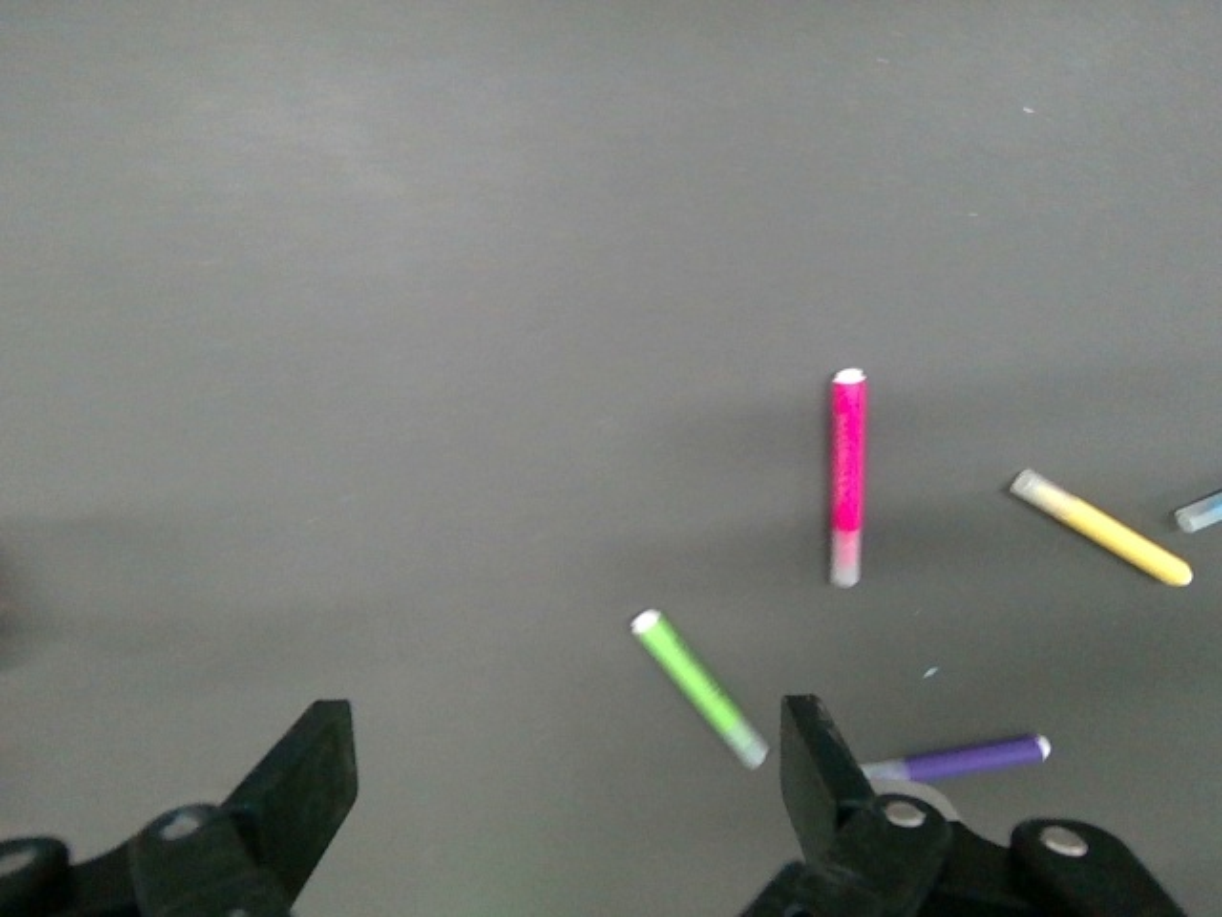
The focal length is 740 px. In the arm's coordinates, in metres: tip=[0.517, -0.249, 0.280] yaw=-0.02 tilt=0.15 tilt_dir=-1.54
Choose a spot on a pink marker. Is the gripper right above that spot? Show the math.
Pink marker: pixel (850, 381)
Going straight down, the gripper lands at: (594, 457)
Gap right in the image ≈ 0.149 m
Gap up in the image ≈ 0.043 m
Image right, in the arm's axes = (cos(yaw), sin(yaw)) = (cos(-0.02), sin(-0.02)) = (1.000, -0.020)
Image up, in the arm's axes = (-sin(yaw), cos(yaw)) = (0.020, 1.000)
Move = gap right × image right + gap up × image up = 0.149 × (1.000, -0.020) + 0.043 × (0.020, 1.000) = (0.150, 0.040) m
Target = tip + move = (0.517, -0.249) + (0.150, 0.040) = (0.667, -0.209) m
Distance to move = √(0.150² + 0.040²) = 0.155 m
Lined up (within 0.02 m)? 0.155 ≥ 0.02, so no
